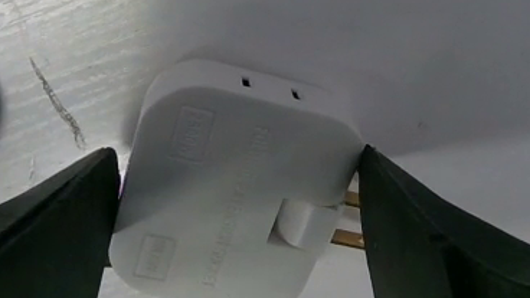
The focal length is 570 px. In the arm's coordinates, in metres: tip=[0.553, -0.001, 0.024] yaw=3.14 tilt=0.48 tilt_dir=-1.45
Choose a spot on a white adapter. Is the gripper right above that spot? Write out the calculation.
White adapter: at (242, 159)
Where the gripper would land: (235, 162)
Gap right in the image ~ 0.003 m
Gap up in the image ~ 0.007 m
Image right, in the arm's axes = (cos(yaw), sin(yaw)) = (cos(3.14), sin(3.14)) = (-1.000, 0.002)
Image up, in the arm's axes = (-sin(yaw), cos(yaw)) = (-0.002, -1.000)
Move = gap right * image right + gap up * image up = 0.003 * (-1.000, 0.002) + 0.007 * (-0.002, -1.000) = (-0.003, -0.007) m
Goal = tip + move = (0.553, -0.001) + (-0.003, -0.007) = (0.550, -0.008) m
Distance to move = sqrt((-0.003)**2 + (-0.007)**2) = 0.008 m
Lined up (within 0.02 m)? 0.008 < 0.02, so yes
